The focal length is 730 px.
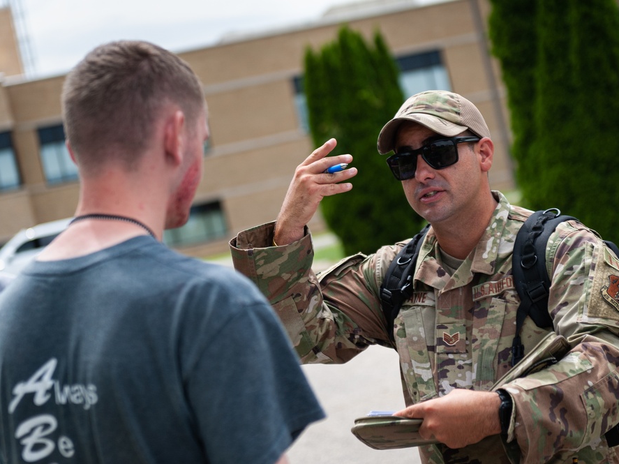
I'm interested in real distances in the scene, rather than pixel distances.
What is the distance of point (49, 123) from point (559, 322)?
1235 inches

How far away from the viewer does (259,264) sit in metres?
2.74

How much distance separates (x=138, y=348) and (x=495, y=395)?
1146mm

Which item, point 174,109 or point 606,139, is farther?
point 606,139

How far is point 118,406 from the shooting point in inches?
54.8

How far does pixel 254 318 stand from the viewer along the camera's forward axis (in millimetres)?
1408

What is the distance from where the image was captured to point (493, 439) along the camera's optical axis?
2484mm

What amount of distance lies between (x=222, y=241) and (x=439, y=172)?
2893 centimetres

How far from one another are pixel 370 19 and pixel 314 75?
53.7 feet

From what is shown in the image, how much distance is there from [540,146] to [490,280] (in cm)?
581

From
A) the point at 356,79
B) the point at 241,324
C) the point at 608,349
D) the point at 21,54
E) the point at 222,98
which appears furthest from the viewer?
the point at 21,54

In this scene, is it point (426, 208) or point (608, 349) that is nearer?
point (608, 349)

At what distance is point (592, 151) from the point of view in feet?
25.2

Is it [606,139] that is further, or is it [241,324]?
[606,139]

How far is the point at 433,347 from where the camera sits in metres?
2.72

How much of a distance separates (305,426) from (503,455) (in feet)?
4.17

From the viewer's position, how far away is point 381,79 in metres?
15.8

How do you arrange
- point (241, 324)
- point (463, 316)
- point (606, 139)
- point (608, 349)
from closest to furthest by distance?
point (241, 324) → point (608, 349) → point (463, 316) → point (606, 139)

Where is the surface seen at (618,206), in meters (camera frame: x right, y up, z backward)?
(3.24, 0.26, -7.63)

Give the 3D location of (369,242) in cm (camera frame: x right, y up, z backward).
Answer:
(121, -21, -1479)

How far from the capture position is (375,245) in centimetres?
1479

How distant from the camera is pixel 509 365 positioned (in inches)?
98.4

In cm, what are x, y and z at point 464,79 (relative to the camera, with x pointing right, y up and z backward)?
(688, 675, -3248)
